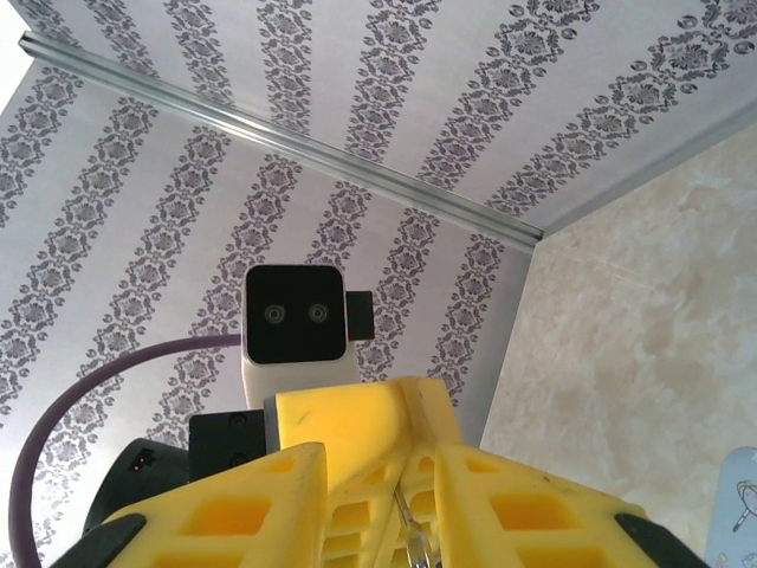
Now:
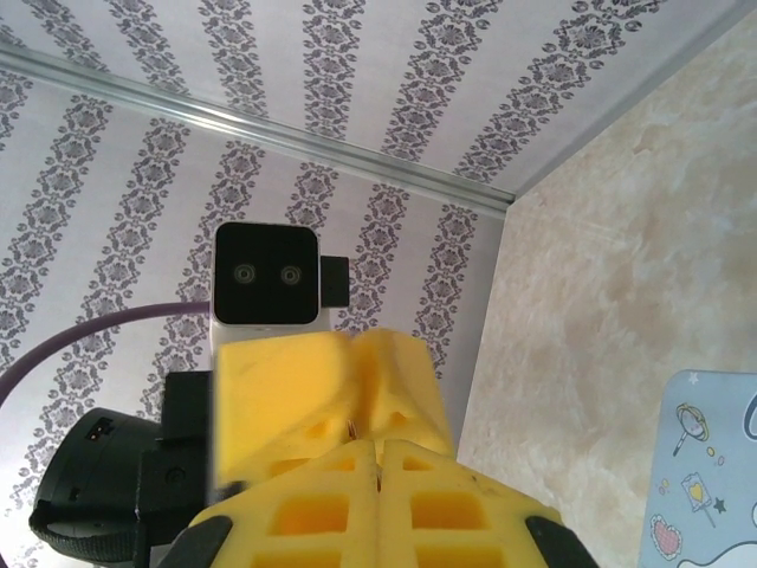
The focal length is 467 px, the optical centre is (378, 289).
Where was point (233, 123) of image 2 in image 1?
[274, 137]
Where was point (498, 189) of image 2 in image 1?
[527, 224]
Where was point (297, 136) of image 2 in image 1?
[335, 155]
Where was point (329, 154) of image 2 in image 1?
[365, 175]
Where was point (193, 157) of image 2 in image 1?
[231, 167]
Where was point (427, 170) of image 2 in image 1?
[459, 200]
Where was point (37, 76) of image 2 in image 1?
[88, 76]
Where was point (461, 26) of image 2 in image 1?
[518, 71]
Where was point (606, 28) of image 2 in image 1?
[661, 88]
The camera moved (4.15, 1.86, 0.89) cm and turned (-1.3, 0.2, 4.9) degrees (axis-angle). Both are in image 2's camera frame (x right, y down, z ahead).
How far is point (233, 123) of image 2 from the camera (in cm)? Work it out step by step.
Same point in image 1: (274, 137)
Lens distortion: small
Corrected for the turn = (274, 137) rotated by (1.3, -0.2, -4.9) degrees = (258, 135)
Parallax in x = 258 - 233 = 25 px
Pixels from centre = 258 - 378 = -120 px
Depth = (focal length * move right - pixels from centre * move ahead) / parallax = (467 * 4.15 - (-120) * 0.89) / 25 = (1938.05 - (-106.8)) / 25 = 2044.85 / 25 = 81.8 cm
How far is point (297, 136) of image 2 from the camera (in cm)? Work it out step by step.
Same point in image 1: (335, 155)
Lens distortion: small
Corrected for the turn = (335, 155) rotated by (1.3, -0.2, -4.9) degrees = (321, 148)
Parallax in x = 321 - 297 = 24 px
Pixels from centre = 321 - 378 = -57 px
Depth = (focal length * move right - pixels from centre * move ahead) / parallax = (467 * 4.15 - (-57) * 0.89) / 24 = (1938.05 - (-50.73)) / 24 = 1988.78 / 24 = 82.9 cm
